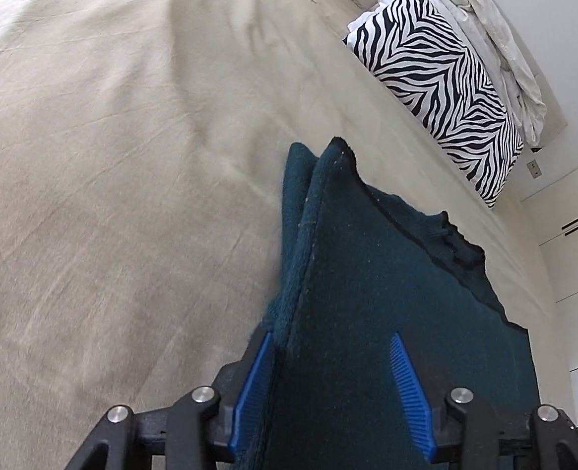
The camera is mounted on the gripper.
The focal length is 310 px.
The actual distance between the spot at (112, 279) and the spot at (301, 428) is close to 11 cm.
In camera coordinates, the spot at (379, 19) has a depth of 55 cm.
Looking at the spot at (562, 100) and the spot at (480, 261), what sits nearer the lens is the spot at (480, 261).
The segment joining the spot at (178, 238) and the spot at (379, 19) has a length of 69 cm.
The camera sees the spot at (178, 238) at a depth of 15 cm.
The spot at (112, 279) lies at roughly 12 cm from the camera.
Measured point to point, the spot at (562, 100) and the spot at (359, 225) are 225 cm apart.
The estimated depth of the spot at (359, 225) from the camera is 23 cm.
